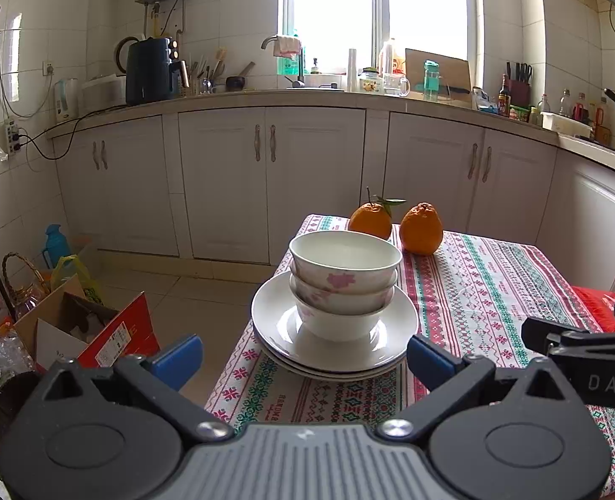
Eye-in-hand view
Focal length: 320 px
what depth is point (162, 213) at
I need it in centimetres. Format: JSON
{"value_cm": 135.5}
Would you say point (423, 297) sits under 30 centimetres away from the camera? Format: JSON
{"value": false}
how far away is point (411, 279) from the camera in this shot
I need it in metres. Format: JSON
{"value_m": 0.482}
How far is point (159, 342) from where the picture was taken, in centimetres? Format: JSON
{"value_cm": 109.5}
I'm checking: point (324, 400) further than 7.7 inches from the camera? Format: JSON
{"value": true}
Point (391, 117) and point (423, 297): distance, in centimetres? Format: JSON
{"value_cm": 84.2}
